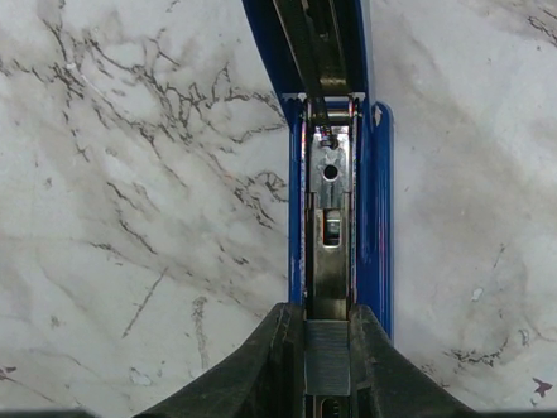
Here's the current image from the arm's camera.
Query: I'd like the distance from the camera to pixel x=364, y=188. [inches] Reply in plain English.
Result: In camera coordinates, pixel x=364, y=188 has a depth of 6.1 in.
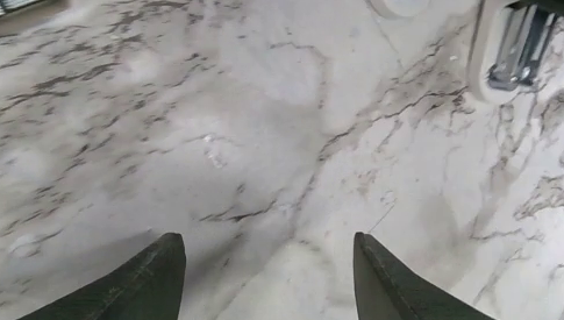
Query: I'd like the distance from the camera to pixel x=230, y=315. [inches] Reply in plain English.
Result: In camera coordinates, pixel x=230, y=315 has a depth of 6.9 in.
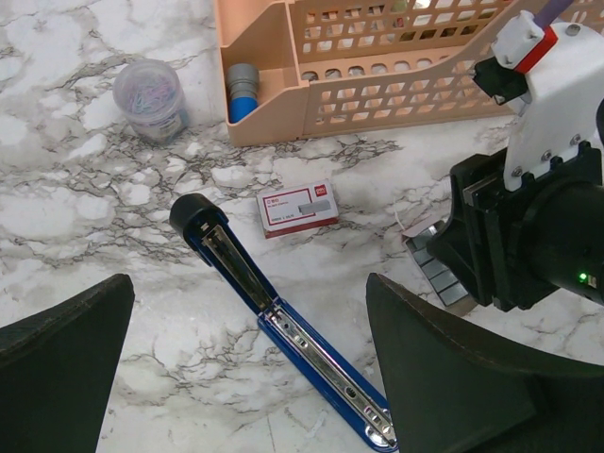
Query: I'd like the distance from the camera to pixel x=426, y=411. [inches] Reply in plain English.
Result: In camera coordinates, pixel x=426, y=411 has a depth of 3.8 in.
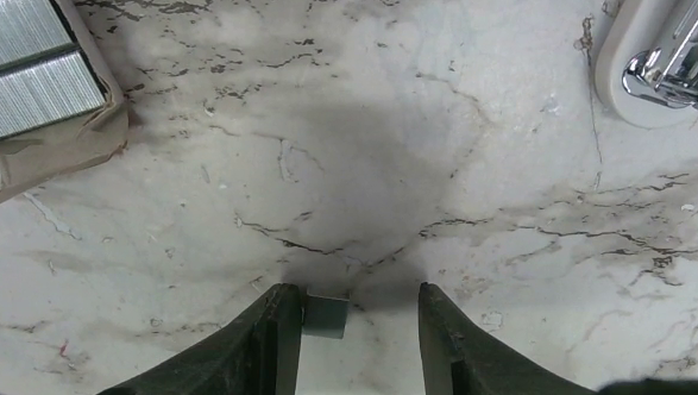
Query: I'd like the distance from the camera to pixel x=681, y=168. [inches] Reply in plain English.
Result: In camera coordinates, pixel x=681, y=168 has a depth of 5.2 in.
